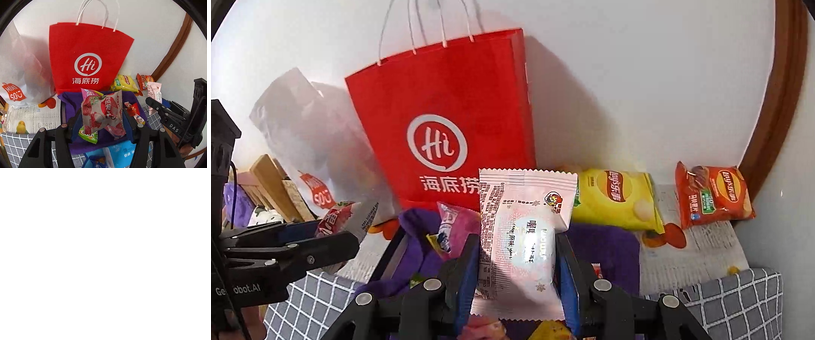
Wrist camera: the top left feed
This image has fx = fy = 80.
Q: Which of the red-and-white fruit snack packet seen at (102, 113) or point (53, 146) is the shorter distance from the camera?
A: red-and-white fruit snack packet seen at (102, 113)
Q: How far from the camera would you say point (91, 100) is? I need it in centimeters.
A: 11.5
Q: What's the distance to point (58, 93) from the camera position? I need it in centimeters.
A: 27.4
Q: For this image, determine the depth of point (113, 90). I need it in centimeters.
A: 37.2
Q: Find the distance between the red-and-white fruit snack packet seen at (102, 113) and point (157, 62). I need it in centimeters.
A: 60.3
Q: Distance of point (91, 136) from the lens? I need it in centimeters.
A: 21.3
